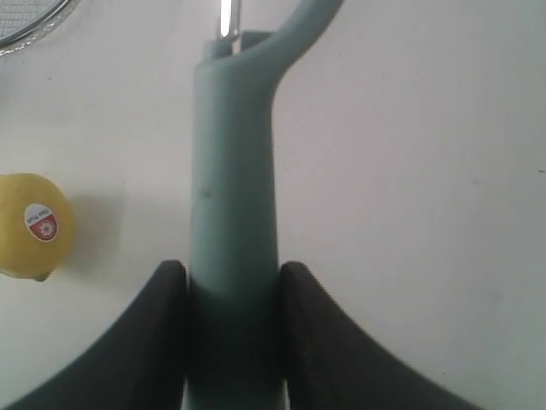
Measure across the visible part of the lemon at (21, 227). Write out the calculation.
Actual size ≈ 6.0 cm
Opposite edges: (21, 174), (21, 277)
Size in pixels = 277 - 174 = 103 px
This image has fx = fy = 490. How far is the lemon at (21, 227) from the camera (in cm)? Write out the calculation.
Distance from the camera = focal length * actual size / size in pixels = 490 * 6.0 / 103 = 28.5 cm
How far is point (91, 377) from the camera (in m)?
0.071
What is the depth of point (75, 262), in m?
0.323
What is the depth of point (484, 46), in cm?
34.3
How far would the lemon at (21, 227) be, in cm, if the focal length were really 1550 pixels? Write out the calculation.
Distance from the camera = focal length * actual size / size in pixels = 1550 * 6.0 / 103 = 90.3 cm
